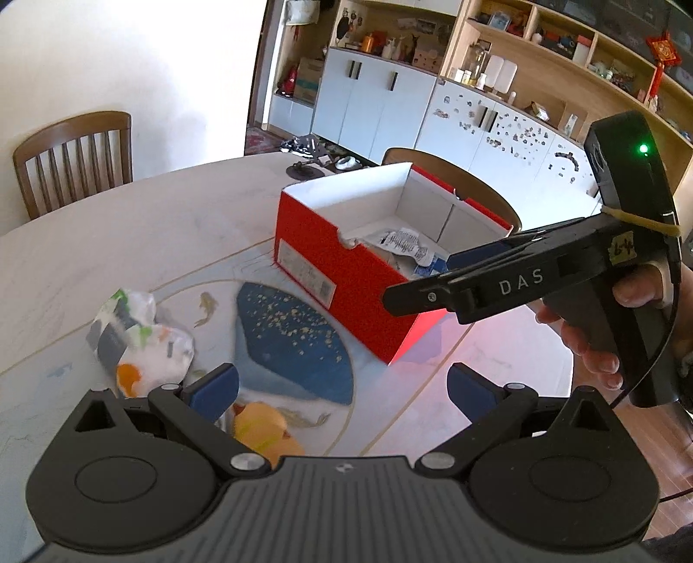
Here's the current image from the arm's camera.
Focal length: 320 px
Estimate the distance from the camera to the pale table at pixel x=130, y=243.

38.4 cm.

The red shoebox at pixel x=346, y=281 — depth?

33.5 cm.

Has the point at x=280, y=511 got more than 8 cm of space between it and the camera?

No.

From where the camera stands, is the point at x=185, y=419 or the point at x=303, y=96 closer?

The point at x=185, y=419.

How far does the camera sit from the point at x=522, y=355?

38.1 cm.

Tell me how far into the scene the point at x=308, y=243 sits, measured from the camera.

35.3 cm.

